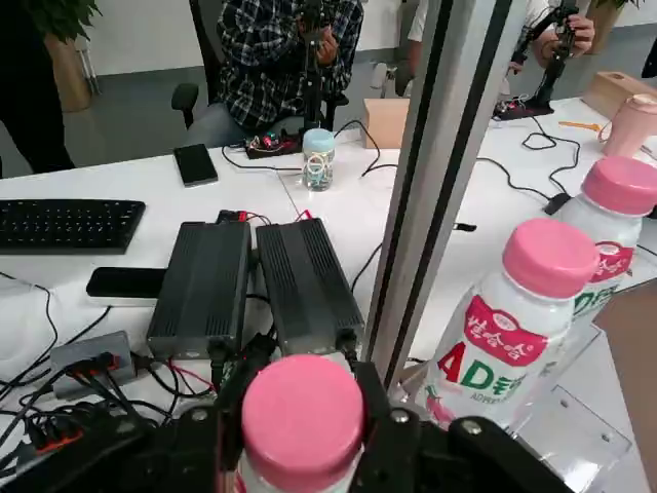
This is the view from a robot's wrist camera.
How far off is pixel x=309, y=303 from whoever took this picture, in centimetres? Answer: 58.7 centimetres
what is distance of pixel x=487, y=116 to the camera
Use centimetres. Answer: 24.9 centimetres
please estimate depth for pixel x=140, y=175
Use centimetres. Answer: 89.7 centimetres
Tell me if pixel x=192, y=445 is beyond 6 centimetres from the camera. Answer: Yes
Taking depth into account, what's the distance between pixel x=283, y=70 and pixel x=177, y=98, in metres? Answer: 0.437 metres
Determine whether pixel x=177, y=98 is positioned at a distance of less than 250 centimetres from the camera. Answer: Yes
